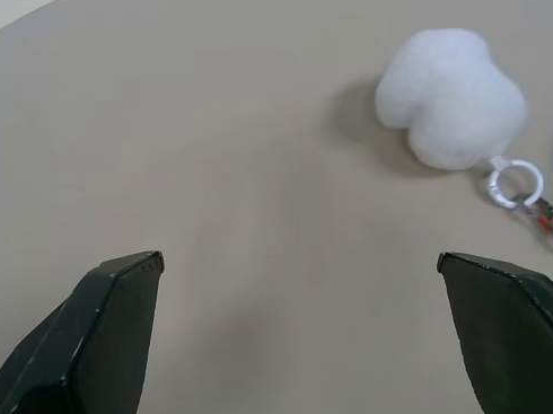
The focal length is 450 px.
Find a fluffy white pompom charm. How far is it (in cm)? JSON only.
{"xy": [442, 90], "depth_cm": 19.0}
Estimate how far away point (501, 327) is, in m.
0.077
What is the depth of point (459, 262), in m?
0.097
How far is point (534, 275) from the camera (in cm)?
7.5
